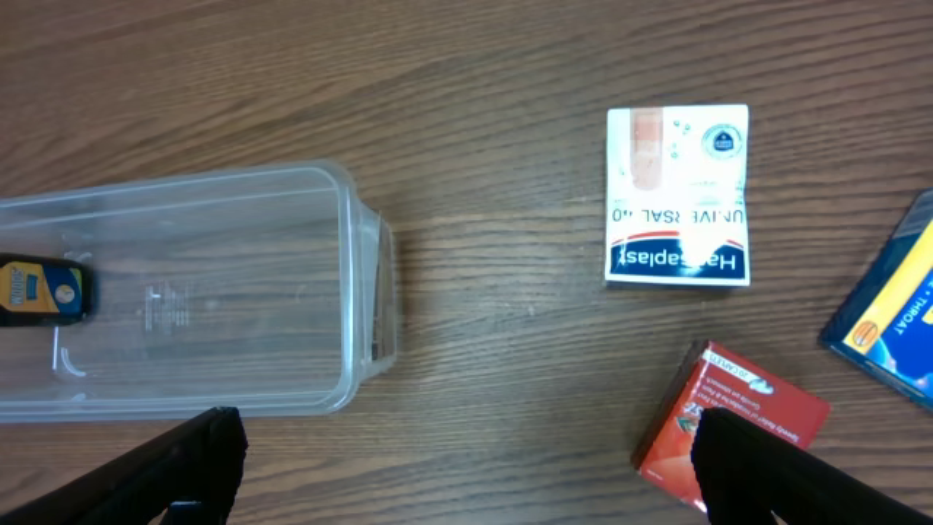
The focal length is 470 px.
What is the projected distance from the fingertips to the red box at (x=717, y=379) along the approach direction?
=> 141 mm
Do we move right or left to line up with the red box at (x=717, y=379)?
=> right
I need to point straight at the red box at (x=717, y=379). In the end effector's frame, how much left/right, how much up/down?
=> right: 142 mm and down: 98 mm
